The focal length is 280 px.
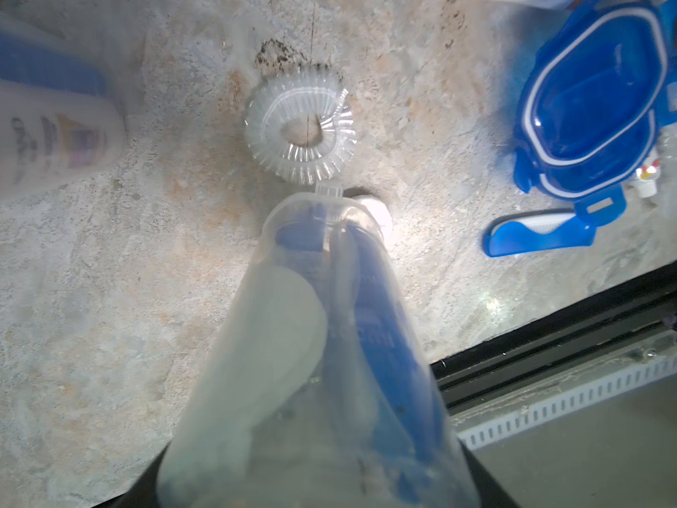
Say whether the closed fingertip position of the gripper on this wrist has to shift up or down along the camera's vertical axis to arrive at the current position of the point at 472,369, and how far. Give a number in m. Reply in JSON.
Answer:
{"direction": "down", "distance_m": 0.062}

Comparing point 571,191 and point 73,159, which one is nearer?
point 73,159

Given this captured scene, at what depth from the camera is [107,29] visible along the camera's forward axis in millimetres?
155

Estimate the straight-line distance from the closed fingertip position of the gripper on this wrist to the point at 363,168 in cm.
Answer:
16.7

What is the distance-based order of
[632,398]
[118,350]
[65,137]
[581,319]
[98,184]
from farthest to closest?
[632,398]
[581,319]
[118,350]
[98,184]
[65,137]

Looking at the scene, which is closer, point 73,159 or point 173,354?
point 73,159

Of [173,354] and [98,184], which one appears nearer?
[98,184]

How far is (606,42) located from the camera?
18.8cm

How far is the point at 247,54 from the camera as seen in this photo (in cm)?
17.6

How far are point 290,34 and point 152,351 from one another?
26.0 cm

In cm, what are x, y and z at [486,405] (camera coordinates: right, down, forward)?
(16.5, 16.1, 34.0)

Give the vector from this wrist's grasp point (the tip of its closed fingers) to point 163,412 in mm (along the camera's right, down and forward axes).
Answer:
(-169, 100, 177)

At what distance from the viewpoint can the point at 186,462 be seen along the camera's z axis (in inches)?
2.47

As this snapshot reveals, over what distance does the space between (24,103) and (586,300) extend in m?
0.432

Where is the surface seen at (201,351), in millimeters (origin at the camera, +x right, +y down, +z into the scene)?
(-128, 85, 250)

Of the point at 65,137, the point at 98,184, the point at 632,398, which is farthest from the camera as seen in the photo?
the point at 632,398

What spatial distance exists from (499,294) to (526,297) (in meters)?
0.029

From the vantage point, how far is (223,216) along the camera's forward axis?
20.8cm

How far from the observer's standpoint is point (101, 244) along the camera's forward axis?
198 millimetres

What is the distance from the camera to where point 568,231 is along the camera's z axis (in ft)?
0.871

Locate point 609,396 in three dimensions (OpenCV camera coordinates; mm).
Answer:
(318, 159, 372)

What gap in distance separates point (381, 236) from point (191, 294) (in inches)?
6.46

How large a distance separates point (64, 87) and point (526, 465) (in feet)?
1.870

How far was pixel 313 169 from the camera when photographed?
0.685ft

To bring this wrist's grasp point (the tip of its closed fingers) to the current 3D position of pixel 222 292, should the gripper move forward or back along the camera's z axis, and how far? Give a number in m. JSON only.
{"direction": "forward", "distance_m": 0.138}

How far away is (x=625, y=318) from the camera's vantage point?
1.083 feet

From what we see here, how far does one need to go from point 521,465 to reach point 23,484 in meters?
0.604
